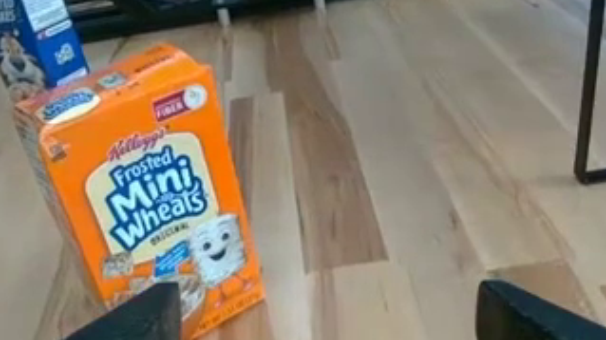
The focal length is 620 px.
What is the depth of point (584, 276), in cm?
29.0
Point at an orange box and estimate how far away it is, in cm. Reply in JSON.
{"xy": [124, 139], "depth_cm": 23.7}
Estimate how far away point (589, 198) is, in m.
0.34
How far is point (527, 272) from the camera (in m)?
0.30
